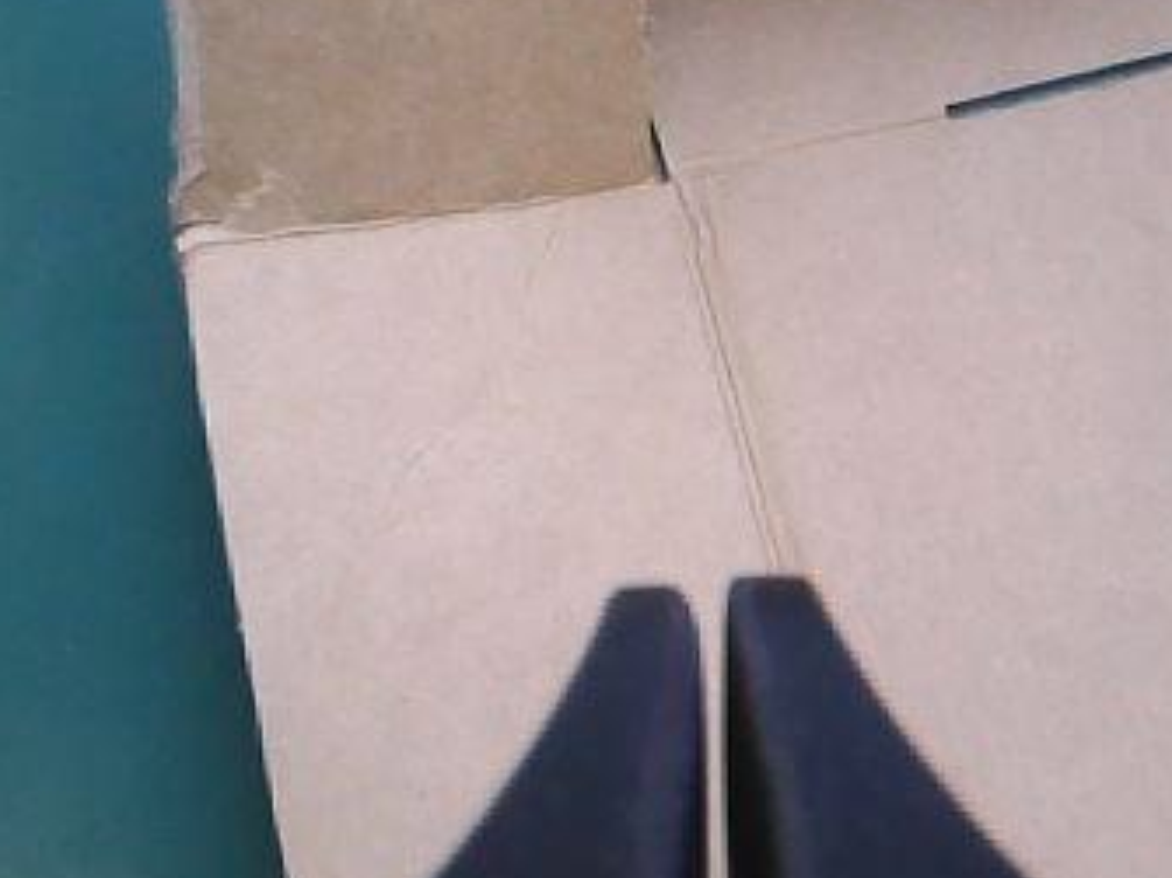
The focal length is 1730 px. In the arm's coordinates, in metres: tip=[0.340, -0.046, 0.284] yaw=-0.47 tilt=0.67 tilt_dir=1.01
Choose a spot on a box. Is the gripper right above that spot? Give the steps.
Box: pixel (932, 134)
Spot straight below the gripper: (635, 765)
Offset right in the picture ≈ 0.062 m
Offset up in the picture ≈ 0.125 m
Picture right, in the arm's axes = (cos(yaw), sin(yaw)) = (cos(-0.47), sin(-0.47)) = (0.892, -0.453)
Picture up, in the arm's axes = (-sin(yaw), cos(yaw)) = (0.453, 0.892)
Move = offset right × picture right + offset up × picture up = 0.062 × (0.892, -0.453) + 0.125 × (0.453, 0.892) = (0.112, 0.083) m
Target = tip + move = (0.340, -0.046) + (0.112, 0.083) = (0.452, 0.037) m
Length of the move = √(0.112² + 0.083²) = 0.139 m
Lined up (within 0.02 m)? 0.139 ≥ 0.02, so no
